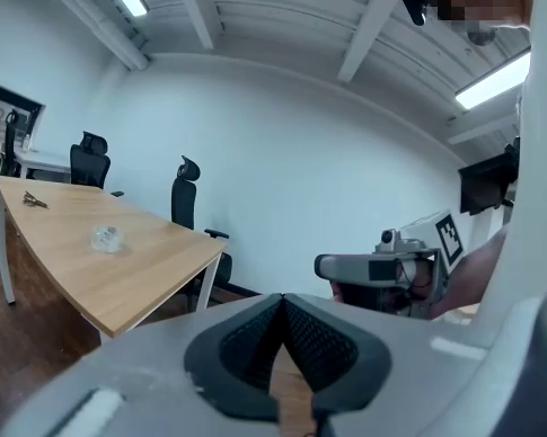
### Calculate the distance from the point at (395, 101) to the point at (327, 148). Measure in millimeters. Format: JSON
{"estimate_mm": 1126}

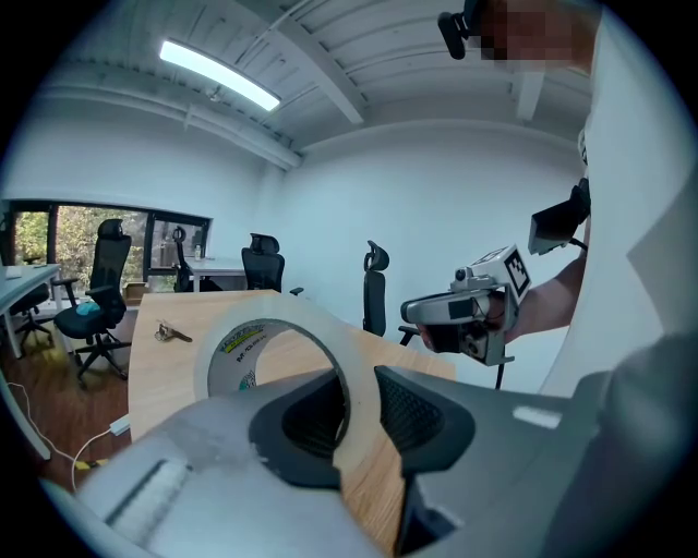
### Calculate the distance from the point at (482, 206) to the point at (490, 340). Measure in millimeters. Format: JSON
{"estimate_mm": 1404}

